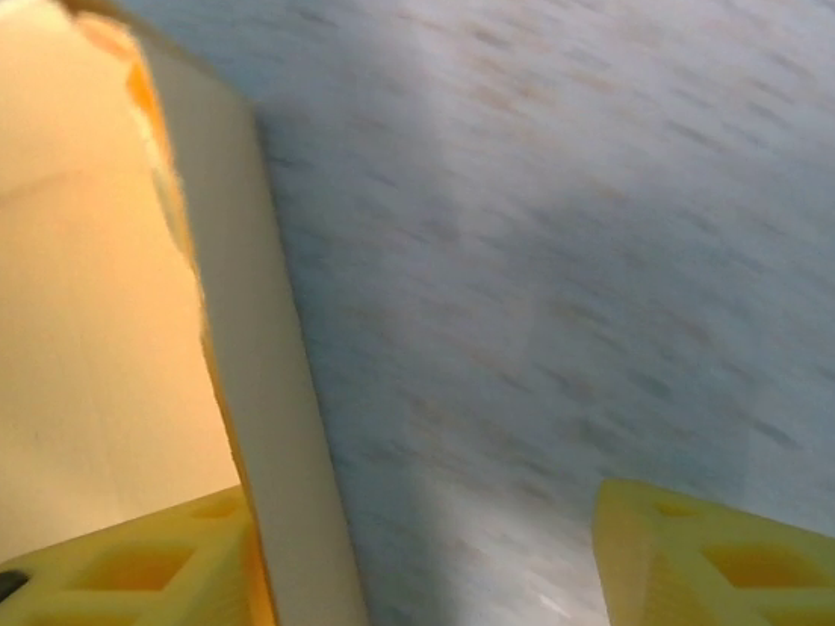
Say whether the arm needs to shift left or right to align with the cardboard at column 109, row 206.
Left.
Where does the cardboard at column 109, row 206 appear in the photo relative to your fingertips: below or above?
Above.
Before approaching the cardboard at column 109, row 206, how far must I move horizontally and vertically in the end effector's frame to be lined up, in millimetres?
67 mm left, 35 mm up.
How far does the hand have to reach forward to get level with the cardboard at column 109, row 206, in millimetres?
46 mm.
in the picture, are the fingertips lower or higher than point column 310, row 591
Higher.
